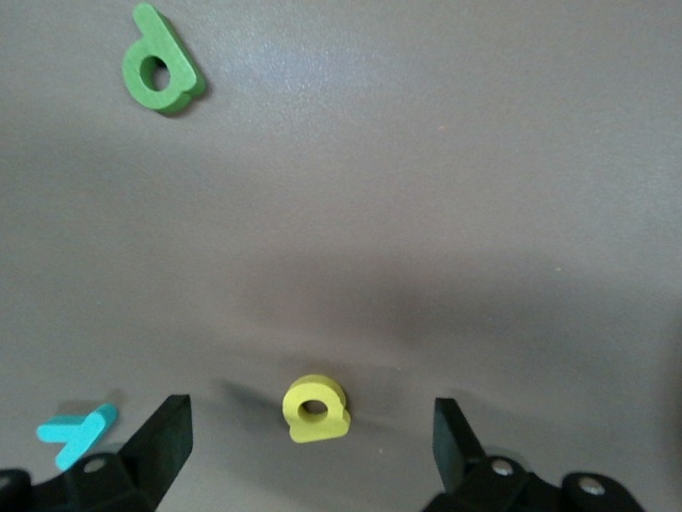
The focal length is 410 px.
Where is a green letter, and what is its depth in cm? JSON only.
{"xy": [160, 43], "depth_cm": 14.2}
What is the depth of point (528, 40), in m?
0.139
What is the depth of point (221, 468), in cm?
17.9
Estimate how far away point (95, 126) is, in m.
0.157
